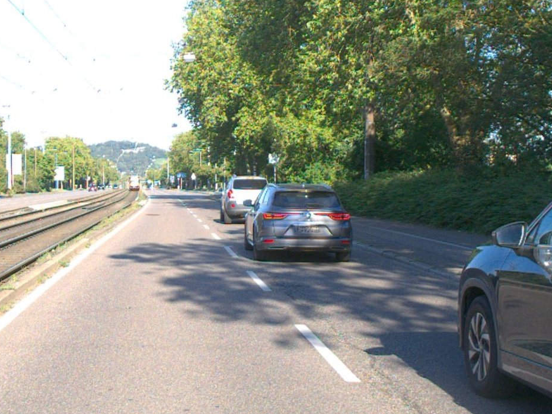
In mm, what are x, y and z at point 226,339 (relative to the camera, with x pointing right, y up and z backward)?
(-488, -1225, -9312)

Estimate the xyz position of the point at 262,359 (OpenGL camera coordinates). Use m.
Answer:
(-0.12, -1.24, -8.29)

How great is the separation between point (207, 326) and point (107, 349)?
1651 mm

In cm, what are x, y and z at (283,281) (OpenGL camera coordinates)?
(10, -107, -1458)

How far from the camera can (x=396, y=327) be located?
33.8ft

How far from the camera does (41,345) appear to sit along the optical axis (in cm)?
878

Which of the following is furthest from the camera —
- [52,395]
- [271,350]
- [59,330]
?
[59,330]

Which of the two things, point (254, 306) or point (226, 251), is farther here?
point (226, 251)

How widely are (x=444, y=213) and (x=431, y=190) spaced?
6.17 ft

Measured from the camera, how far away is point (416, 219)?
33466 mm

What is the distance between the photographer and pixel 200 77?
250ft

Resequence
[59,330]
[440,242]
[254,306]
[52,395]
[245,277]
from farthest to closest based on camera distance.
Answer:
1. [440,242]
2. [245,277]
3. [254,306]
4. [59,330]
5. [52,395]

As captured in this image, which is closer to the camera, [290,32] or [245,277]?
[245,277]

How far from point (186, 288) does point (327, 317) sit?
3146mm

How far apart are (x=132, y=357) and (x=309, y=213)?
906cm

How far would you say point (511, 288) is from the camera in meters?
6.58

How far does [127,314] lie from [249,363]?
307cm

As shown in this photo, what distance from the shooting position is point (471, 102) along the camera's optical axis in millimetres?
30080

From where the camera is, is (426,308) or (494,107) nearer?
(426,308)

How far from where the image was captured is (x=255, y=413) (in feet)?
21.0

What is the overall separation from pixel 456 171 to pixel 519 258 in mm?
29994

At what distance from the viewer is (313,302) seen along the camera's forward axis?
1214 cm

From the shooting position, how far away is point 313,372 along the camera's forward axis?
782 centimetres
